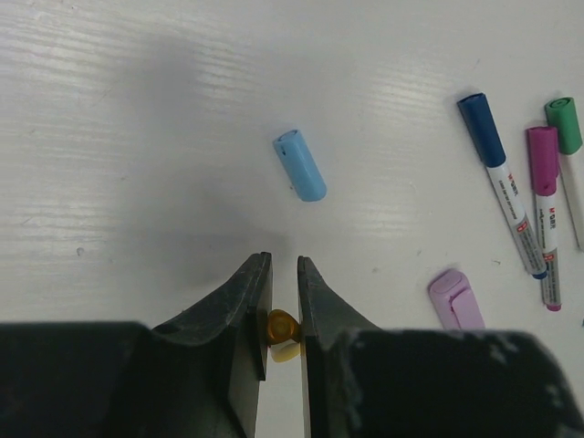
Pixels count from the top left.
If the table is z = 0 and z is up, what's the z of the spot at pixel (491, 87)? 0.0 centimeters.
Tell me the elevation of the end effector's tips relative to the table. 2.0 centimeters.
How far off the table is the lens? 14.8 centimeters.
